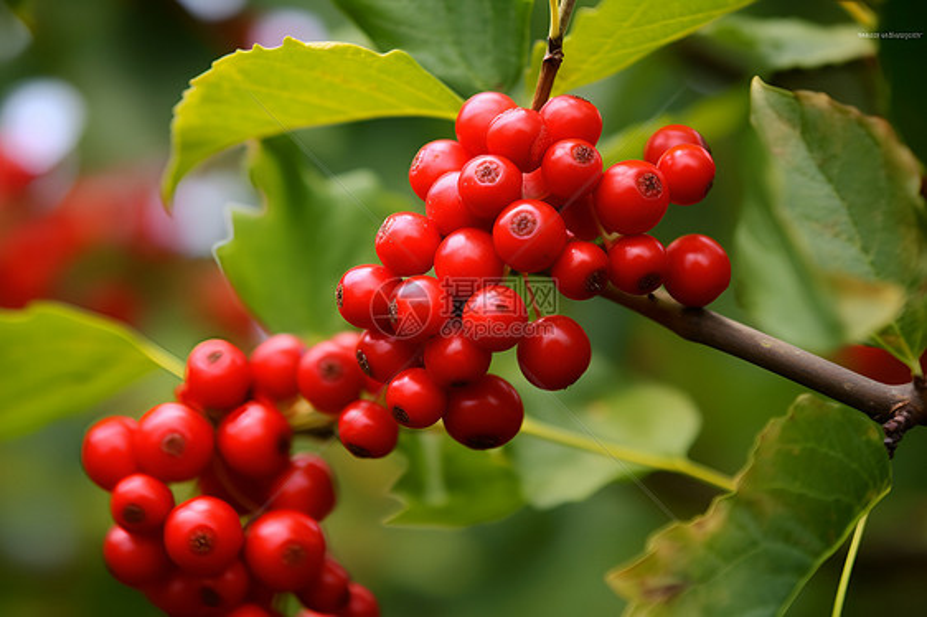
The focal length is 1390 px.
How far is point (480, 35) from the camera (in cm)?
17.0
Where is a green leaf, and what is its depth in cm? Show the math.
Position in the image: (297, 98)
Opposite edges: (172, 124), (439, 81)
Span in pixels = √((439 − 172)² + (124 − 81)²) = 270 px
Real span ≈ 3.2 cm
Distance from the camera = focal length × real span ÷ span in pixels = 1390 × 3.2 ÷ 270 = 16.5 cm
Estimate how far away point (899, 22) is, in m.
0.158
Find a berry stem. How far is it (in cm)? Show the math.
Position in the image: (787, 362)
Opposite edges: (606, 289), (926, 421)
Span in pixels = √((926 − 606)² + (421 − 289)²) = 346 px
Real span ≈ 3.6 cm
Distance from the camera = focal length × real span ÷ span in pixels = 1390 × 3.6 ÷ 346 = 14.5 cm
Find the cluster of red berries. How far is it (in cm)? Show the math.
Position in the image: (502, 235)
Opposite edges: (340, 423), (680, 126)
Span in pixels = √((680 − 340)² + (423 − 126)²) = 451 px
Real span ≈ 4.7 cm
Distance from the camera = focal length × real span ÷ span in pixels = 1390 × 4.7 ÷ 451 = 14.5 cm
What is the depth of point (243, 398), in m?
0.174
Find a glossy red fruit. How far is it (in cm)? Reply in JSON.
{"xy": [174, 442], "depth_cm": 16.6}
